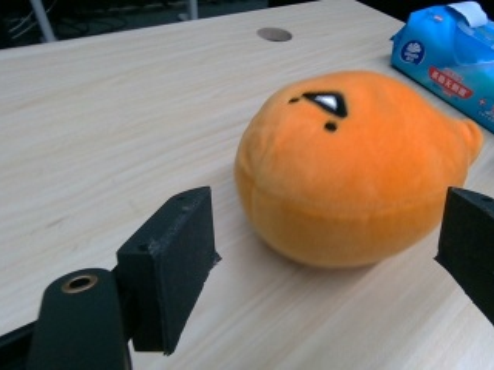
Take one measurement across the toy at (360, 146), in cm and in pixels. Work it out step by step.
Physical size: about 11.2 cm
Edges: (297, 260), (397, 80)
Size in the image = sqrt((397 - 297)^2 + (260 - 80)^2) = 206 px
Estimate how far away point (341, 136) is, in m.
0.153
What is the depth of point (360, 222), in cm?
15.5
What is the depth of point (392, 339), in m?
0.192
